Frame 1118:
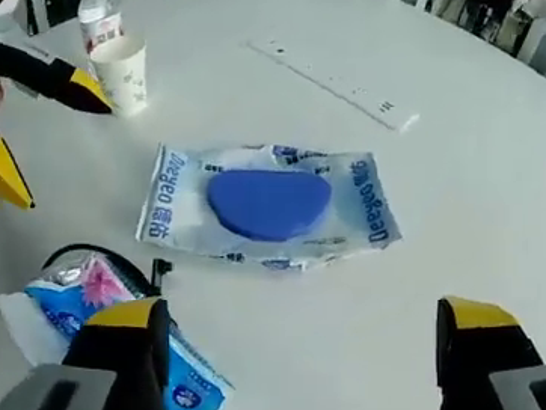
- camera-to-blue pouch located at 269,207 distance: 11 in
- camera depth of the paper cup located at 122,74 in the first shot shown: 12 in
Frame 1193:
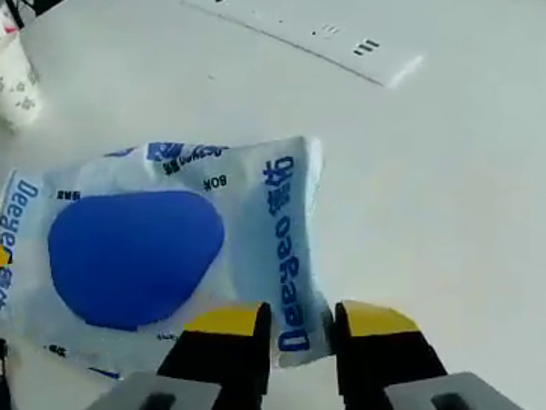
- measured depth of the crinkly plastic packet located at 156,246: 6 in
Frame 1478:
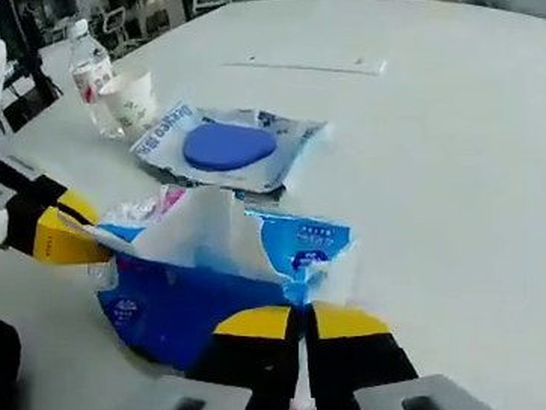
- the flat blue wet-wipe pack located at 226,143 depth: 13 in
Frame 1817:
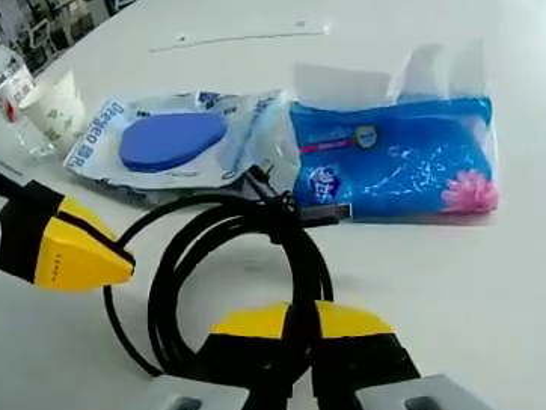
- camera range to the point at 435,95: 7 in
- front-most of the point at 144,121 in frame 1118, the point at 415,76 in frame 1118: the point at 144,121 in frame 1118
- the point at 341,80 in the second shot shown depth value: 9 in
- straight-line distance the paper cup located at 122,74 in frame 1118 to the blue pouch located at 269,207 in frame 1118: 9 in
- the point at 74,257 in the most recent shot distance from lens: 4 in
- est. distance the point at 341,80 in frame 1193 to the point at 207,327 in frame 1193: 8 in
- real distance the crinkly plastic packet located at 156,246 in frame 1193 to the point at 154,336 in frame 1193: 2 in
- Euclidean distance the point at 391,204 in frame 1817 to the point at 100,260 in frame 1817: 6 in
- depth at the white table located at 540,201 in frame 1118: 13 in
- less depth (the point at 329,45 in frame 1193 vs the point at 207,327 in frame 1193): the point at 207,327 in frame 1193
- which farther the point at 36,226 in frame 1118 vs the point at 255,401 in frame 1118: the point at 36,226 in frame 1118
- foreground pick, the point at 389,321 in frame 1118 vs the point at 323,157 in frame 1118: the point at 389,321 in frame 1118
